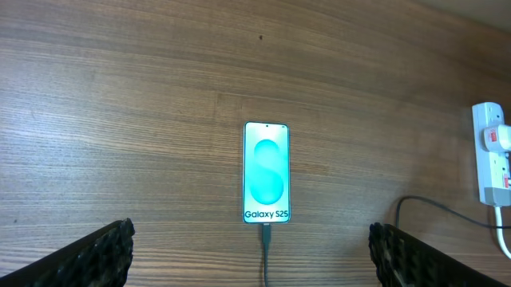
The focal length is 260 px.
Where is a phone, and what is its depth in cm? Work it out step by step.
Pixel: (267, 179)
Edge pixels: (266, 123), (266, 222)
Size in pixels = 222 - 123 = 99 px
Actual size ~ 14.4 cm
Distance from the camera = focal length * actual size / size in pixels = 260 * 14.4 / 99 = 37.8 cm
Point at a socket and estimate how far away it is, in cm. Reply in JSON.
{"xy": [487, 111], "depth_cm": 51.7}
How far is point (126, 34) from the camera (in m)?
0.359
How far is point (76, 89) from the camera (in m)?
0.329
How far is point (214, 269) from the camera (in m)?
0.339
